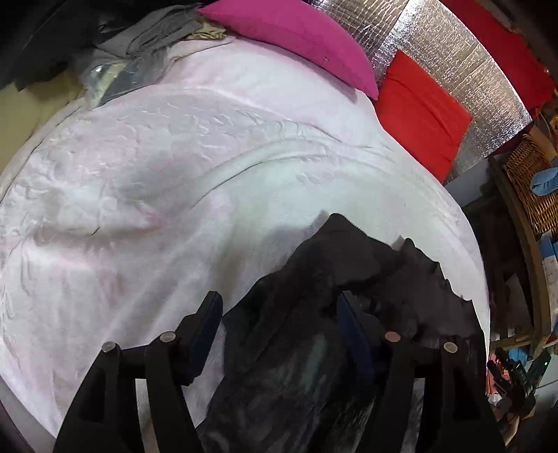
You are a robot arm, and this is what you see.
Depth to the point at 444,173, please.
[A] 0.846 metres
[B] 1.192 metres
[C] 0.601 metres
[C]
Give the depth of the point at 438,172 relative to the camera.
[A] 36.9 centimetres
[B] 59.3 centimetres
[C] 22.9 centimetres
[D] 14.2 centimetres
[B]
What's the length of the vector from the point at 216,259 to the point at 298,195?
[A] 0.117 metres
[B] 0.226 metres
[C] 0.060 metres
[A]
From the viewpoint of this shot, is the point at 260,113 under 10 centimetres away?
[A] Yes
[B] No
[B]
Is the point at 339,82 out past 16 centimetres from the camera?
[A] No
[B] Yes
[B]
